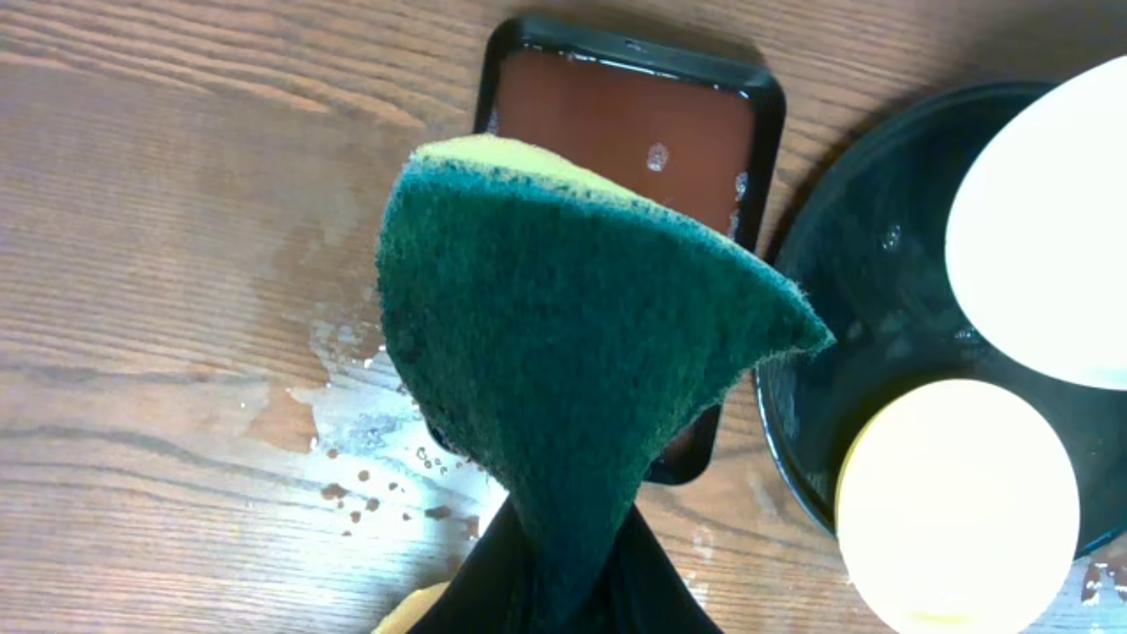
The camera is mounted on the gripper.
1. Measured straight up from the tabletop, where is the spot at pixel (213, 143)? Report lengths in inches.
0
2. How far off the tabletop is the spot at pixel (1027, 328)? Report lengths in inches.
3
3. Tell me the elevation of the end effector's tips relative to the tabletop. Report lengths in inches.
12
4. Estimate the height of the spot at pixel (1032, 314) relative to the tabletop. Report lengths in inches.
3
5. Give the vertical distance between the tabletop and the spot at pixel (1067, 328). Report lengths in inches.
3
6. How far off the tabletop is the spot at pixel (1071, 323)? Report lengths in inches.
4
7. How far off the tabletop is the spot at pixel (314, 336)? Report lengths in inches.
0
